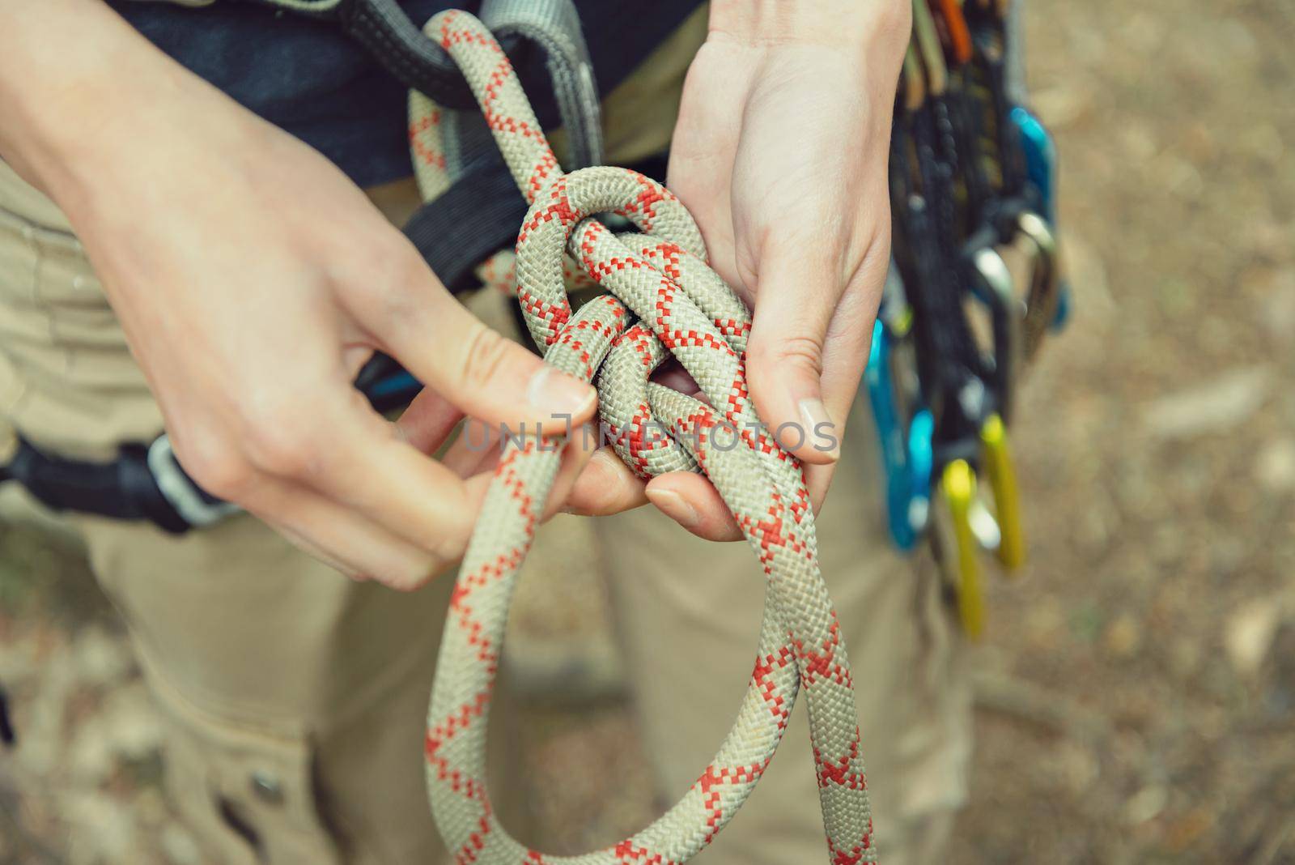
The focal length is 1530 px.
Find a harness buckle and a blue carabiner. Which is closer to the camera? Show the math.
Harness buckle: at (184, 488), depth ~ 54.7 cm
Blue carabiner: at (890, 438), depth ~ 63.9 cm
Comparison: 54.7 < 63.9
Closer: harness buckle
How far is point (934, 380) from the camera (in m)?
0.650
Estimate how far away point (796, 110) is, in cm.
52.3
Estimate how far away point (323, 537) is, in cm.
46.5
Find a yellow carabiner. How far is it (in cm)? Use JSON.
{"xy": [965, 545], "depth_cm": 67.1}
